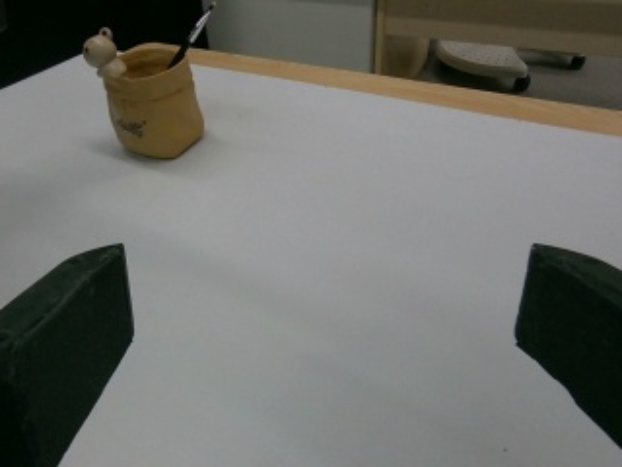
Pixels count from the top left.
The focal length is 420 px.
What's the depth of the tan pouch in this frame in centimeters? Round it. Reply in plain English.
I'd say 36 centimeters.
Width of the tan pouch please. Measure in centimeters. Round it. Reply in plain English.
That'd be about 8 centimeters.
